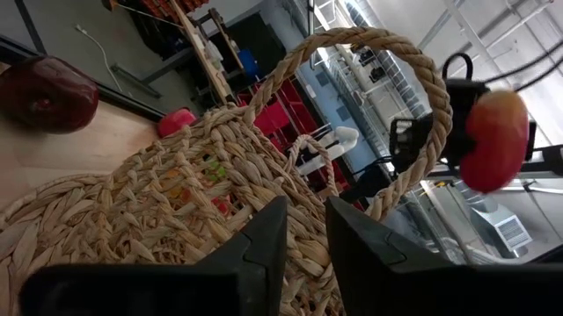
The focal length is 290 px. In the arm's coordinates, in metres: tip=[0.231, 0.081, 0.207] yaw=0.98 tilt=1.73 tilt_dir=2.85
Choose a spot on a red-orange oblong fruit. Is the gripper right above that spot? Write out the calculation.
Red-orange oblong fruit: at (494, 140)
Going straight down, the gripper lands: below the picture
Error right in the picture ≈ 0.071 m
Error up in the picture ≈ 0.204 m
Picture right, in the arm's axes = (cos(yaw), sin(yaw)) = (cos(0.98), sin(0.98)) = (0.557, 0.830)
Picture up, in the arm's axes = (-sin(yaw), cos(yaw)) = (-0.830, 0.557)
Move = error right × picture right + error up × picture up = 0.071 × (0.557, 0.830) + 0.204 × (-0.830, 0.557) = (-0.130, 0.173) m
New position = tip + move = (0.231, 0.081) + (-0.130, 0.173) = (0.101, 0.254) m
Distance to move = √((-0.130)² + 0.173²) = 0.216 m
Lined up (within 0.02 m)? 0.216 ≥ 0.02, so no
